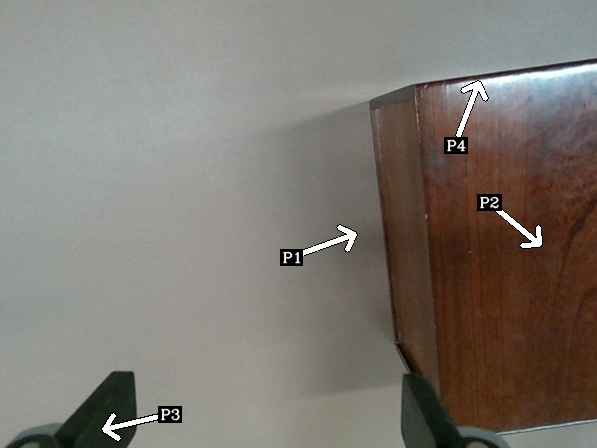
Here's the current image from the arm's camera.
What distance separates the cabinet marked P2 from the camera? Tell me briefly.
Roughly 40.8 centimeters.

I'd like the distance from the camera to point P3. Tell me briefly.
Roughly 12.6 centimeters from the viewpoint.

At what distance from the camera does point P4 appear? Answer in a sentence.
The camera is 38.0 centimeters from point P4.

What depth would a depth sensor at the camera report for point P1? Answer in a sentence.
That's 61.9 centimeters.

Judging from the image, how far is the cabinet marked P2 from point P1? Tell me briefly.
About 25.4 centimeters.

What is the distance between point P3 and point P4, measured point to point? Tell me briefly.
Looks like 37.1 centimeters.

